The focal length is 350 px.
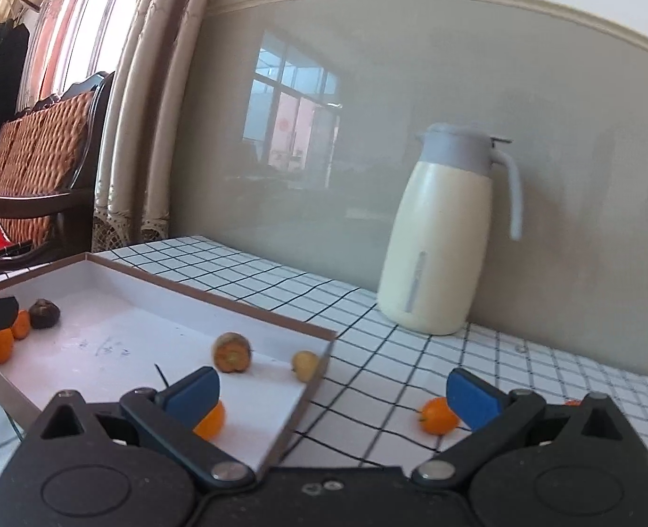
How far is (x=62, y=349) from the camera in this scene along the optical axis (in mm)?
257

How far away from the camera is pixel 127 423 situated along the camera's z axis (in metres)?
0.072

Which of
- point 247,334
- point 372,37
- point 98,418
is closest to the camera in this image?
point 98,418

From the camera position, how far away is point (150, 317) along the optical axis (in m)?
0.352

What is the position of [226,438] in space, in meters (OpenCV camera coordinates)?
(-0.070, 0.121, 0.218)

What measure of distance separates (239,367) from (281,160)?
461 millimetres

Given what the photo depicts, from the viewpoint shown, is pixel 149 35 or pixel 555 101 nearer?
pixel 555 101

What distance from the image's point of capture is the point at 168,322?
0.350 metres

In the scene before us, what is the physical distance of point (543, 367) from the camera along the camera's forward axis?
398 mm

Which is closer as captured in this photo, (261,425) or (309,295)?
(261,425)

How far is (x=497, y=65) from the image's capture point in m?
0.456

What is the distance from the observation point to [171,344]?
0.314 metres

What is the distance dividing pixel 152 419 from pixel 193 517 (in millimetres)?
35

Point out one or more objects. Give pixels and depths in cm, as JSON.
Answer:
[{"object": "grey lid", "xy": [456, 149], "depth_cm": 40.8}, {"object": "loose small orange", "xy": [437, 415], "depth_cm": 25.3}]

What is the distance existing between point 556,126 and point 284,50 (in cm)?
52.2

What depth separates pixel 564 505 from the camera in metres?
0.037

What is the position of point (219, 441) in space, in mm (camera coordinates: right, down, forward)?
(-73, 121, 212)

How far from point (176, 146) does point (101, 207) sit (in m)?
0.233
